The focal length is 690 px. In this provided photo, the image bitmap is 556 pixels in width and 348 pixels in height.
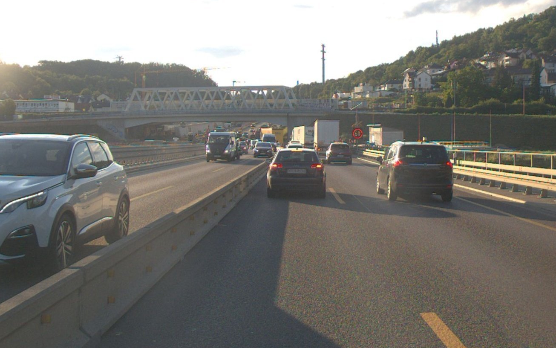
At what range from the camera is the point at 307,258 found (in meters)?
9.43

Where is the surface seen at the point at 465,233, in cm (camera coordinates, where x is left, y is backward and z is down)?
(-334, -1218, 101)

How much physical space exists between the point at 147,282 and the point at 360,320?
221 cm

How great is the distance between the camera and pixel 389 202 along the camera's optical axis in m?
18.5

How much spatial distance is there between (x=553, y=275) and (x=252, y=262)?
12.4 feet

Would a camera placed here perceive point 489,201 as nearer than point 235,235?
No

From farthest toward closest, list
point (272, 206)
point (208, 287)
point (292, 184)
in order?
point (292, 184)
point (272, 206)
point (208, 287)

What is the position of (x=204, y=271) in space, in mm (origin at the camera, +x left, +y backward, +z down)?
(892, -8518, 1130)

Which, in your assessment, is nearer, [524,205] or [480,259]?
[480,259]

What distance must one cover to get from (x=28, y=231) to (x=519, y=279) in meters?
5.75

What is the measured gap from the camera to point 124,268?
20.7ft

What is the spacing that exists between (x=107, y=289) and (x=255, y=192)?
16.4 metres

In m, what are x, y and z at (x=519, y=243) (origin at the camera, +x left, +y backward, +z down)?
(-3.84, -10.80, 1.06)

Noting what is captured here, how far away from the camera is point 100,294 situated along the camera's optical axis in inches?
218

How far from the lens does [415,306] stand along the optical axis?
659 centimetres

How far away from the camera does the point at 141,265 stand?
6.94m

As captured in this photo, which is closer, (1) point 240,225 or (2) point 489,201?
(1) point 240,225

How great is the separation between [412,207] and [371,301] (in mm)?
10466

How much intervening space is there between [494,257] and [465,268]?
1.11 meters

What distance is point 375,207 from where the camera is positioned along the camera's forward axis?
17.1 meters

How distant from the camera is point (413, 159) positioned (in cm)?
1830

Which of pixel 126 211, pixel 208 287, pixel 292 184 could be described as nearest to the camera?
pixel 208 287

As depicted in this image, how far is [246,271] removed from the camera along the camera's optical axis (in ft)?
27.8
